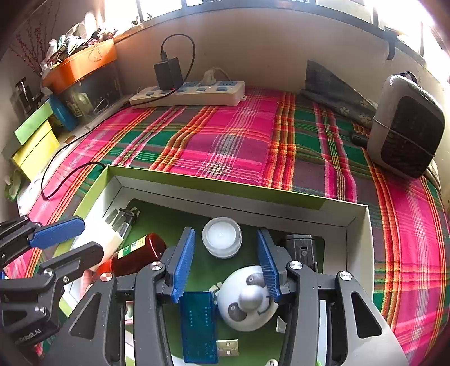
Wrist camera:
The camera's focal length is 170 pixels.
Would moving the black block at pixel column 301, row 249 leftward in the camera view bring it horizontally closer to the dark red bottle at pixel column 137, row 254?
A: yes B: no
A

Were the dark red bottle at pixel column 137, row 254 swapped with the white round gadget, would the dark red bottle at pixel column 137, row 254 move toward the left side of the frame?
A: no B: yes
A

